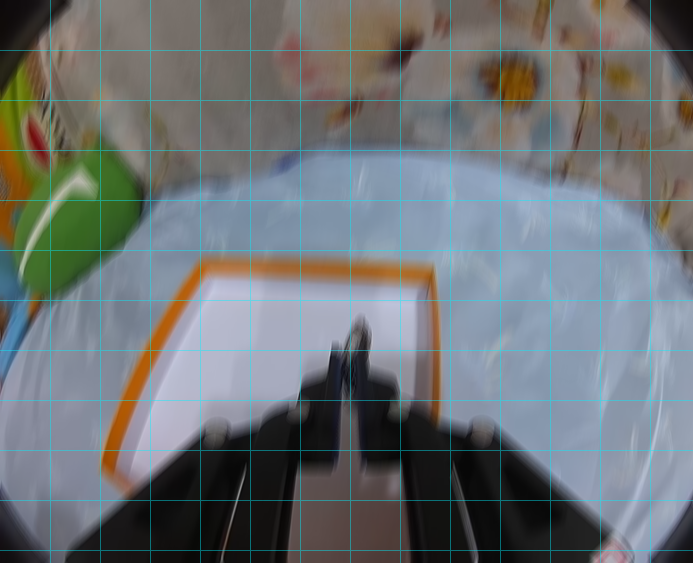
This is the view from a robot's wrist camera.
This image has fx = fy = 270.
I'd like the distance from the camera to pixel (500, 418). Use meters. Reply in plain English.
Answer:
From where the picture was taken, pixel (500, 418) is about 0.138 m away.
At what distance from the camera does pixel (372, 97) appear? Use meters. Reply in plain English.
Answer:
The distance between the camera and pixel (372, 97) comes out to 0.245 m.
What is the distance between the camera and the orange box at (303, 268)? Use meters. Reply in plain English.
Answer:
From where the picture was taken, the orange box at (303, 268) is about 0.211 m away.
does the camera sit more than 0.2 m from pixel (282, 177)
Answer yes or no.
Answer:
yes
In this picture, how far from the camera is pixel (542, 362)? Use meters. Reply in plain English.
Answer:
The camera is separated from pixel (542, 362) by 0.155 m.
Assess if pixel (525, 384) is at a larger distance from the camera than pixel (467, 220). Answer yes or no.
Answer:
no
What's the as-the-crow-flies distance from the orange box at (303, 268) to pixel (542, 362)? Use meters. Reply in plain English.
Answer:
distance from the orange box at (303, 268) to pixel (542, 362) is roughly 0.200 m
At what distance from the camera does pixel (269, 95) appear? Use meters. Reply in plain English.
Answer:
Pixel (269, 95) has a depth from the camera of 0.255 m.
